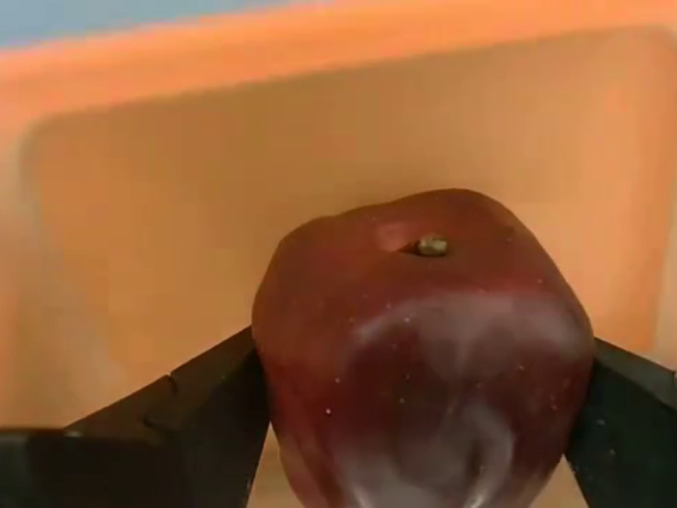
What's the depth to the dark red fruit @ column 421, row 352? Report lengths in m.
=> Approximately 0.066 meters.
What is the distance between the camera and point column 665, row 383? Report lengths in m.
=> Approximately 0.067 meters.
depth from camera for point column 124, row 273
Report lengths in m.
=> Approximately 0.124 meters.
How far is point column 203, row 360 from me, looking through this camera? Report lengths in m.
=> Approximately 0.081 meters.
Depth comparison between point column 453, row 167 and point column 275, row 285: which is farther?
=> Point column 453, row 167.
need distance the dark red fruit @ column 421, row 352 to point column 453, row 167
Report lengths in m.
=> Approximately 0.063 meters.
